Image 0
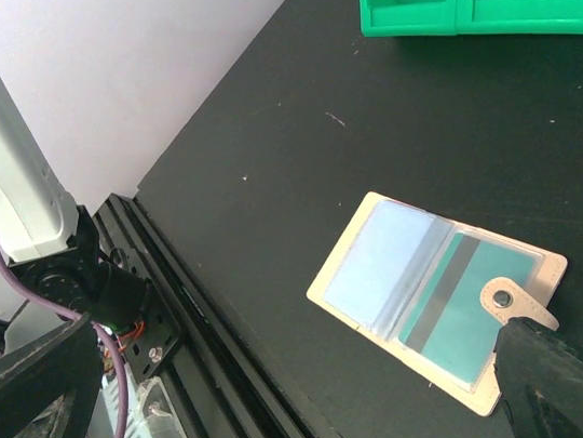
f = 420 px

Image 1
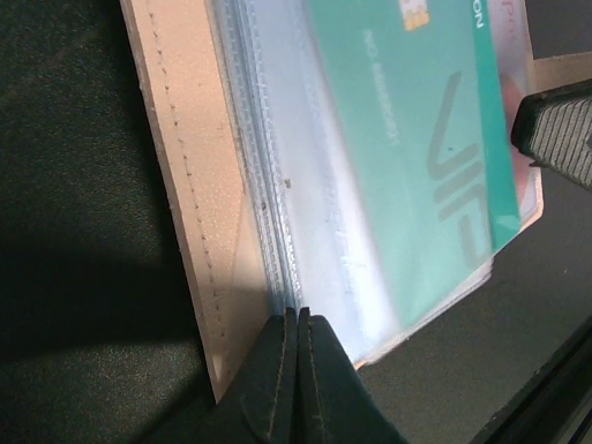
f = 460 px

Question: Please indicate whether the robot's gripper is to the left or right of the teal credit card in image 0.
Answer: left

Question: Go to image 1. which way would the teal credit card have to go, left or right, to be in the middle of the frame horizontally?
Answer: left

